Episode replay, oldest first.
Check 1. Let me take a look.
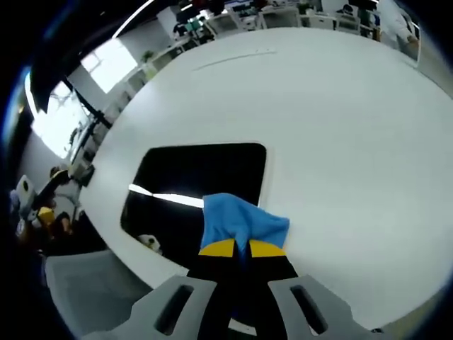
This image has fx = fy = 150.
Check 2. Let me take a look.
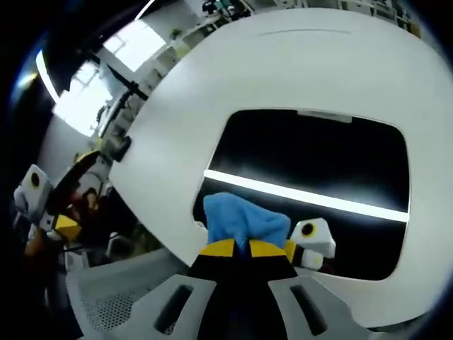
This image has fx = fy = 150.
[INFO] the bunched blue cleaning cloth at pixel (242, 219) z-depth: 4.5 inches.
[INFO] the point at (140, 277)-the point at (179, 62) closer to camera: The point at (140, 277).
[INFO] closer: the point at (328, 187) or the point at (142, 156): The point at (328, 187).
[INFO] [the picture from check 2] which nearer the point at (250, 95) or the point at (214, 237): The point at (214, 237).
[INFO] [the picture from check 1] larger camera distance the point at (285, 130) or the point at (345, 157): The point at (285, 130).
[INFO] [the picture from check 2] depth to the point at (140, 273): 4.7 inches.
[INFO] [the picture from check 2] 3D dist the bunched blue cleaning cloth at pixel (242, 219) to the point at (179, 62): 31.7 inches.
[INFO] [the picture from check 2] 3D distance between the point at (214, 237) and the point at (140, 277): 4.5 inches.
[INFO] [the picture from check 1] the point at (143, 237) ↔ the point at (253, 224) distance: 6.3 inches.
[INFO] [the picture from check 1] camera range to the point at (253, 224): 4.4 inches.
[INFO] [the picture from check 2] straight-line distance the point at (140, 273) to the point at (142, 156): 10.5 inches.
